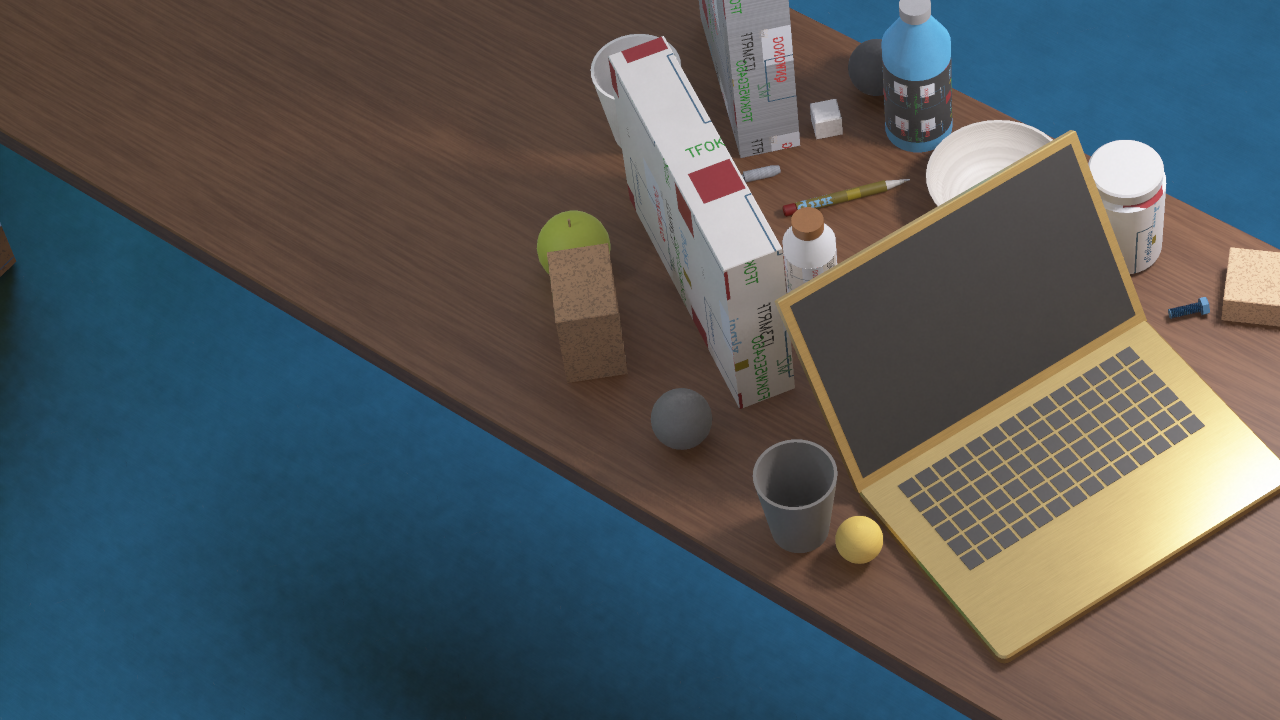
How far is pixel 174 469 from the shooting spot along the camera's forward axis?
3821 mm

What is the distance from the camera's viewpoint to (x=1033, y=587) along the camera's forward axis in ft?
9.003

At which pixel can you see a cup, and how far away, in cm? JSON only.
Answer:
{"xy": [796, 493], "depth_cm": 281.6}

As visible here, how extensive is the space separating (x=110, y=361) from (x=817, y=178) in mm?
1229

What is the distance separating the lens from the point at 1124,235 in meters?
2.894

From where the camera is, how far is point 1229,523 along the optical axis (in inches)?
109.20

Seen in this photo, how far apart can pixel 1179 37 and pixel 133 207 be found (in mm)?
1574

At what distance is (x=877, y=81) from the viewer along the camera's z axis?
120.84 inches

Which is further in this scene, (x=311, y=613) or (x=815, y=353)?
(x=311, y=613)

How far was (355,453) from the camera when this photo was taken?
12.499 ft

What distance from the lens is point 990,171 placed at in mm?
3032

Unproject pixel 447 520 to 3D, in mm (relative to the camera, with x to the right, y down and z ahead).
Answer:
(-232, 193, 3739)

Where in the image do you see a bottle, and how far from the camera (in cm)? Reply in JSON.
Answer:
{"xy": [917, 79], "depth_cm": 297.2}

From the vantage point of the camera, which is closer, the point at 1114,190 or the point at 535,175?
the point at 1114,190

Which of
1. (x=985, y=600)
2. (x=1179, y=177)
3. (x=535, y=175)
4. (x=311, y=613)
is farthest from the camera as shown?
(x=1179, y=177)

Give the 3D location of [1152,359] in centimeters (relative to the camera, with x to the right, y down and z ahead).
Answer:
(47.4, 0.0, 287.5)

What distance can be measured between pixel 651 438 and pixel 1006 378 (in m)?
0.333

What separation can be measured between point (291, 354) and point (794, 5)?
84.1cm

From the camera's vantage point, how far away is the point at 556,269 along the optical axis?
289.4 centimetres
